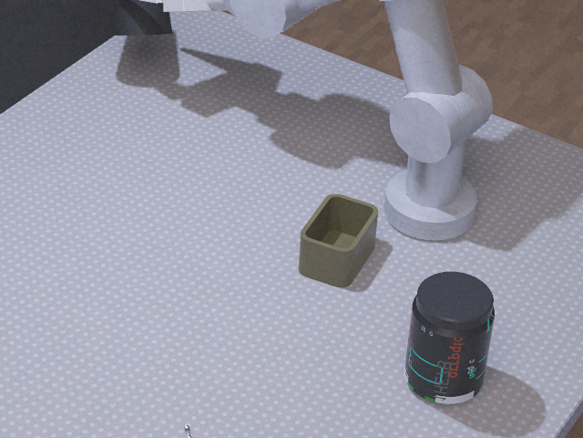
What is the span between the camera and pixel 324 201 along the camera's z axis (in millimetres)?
1813

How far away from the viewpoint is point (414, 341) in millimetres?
1608

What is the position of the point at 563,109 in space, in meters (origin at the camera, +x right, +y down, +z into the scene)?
(0.608, -0.243, 3.444)

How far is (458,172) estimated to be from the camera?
71.96 inches

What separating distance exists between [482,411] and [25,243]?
57.4 cm

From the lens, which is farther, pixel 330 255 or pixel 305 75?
pixel 305 75

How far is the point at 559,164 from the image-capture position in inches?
78.04

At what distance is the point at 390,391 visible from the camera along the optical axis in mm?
1648

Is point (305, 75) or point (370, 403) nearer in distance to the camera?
point (370, 403)

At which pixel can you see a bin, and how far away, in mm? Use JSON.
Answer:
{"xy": [338, 240], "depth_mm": 1839}

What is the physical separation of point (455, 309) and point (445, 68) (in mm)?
314

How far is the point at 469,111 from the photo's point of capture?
5.798 ft

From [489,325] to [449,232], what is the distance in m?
0.274

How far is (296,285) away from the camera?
1.777m

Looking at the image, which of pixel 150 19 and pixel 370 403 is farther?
pixel 150 19

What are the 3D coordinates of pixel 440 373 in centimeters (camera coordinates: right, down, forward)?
(15.5, 16.1, 160.3)

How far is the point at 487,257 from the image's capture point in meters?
1.830

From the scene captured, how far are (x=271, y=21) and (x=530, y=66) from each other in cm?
187.8
